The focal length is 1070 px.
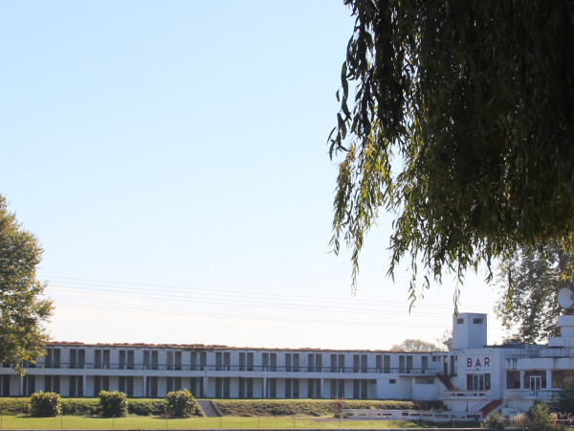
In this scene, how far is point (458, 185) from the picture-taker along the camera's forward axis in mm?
9533

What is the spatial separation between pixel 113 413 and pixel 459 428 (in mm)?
22051

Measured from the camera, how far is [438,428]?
6227 centimetres

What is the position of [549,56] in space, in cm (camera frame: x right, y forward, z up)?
(208, 855, 125)

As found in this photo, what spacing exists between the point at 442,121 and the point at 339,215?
2.13m

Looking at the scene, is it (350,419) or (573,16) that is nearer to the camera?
(573,16)

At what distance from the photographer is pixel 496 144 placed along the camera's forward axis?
9.50m

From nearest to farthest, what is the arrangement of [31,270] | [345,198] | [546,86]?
[546,86] → [345,198] → [31,270]

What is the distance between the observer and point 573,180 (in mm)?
8555

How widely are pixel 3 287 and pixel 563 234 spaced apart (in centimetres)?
5799

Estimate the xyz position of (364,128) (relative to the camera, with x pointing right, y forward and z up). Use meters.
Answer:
(0.72, 9.88, 0.79)

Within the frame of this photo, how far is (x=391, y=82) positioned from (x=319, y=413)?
2665 inches

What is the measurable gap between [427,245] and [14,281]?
57.1m

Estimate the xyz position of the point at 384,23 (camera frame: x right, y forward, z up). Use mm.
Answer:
(852, 9491, 1677)

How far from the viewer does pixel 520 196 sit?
30.6 ft

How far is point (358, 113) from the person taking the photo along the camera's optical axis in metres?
9.85

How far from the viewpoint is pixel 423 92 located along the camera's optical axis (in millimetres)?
9384

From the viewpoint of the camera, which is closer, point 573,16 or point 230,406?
point 573,16

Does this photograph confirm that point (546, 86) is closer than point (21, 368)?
Yes

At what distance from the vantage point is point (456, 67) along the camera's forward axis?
9.02 metres

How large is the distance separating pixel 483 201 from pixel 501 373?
66.6 metres

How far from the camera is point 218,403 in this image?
77.9 m

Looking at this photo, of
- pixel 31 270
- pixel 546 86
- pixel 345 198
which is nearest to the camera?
pixel 546 86
